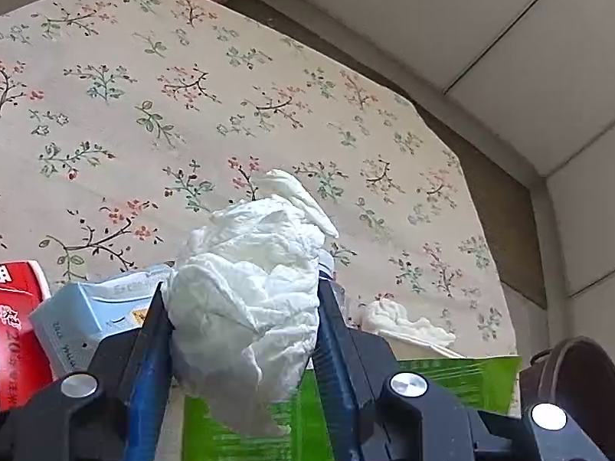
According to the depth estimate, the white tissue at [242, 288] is 98 mm from the camera.
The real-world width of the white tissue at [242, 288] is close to 33 mm.
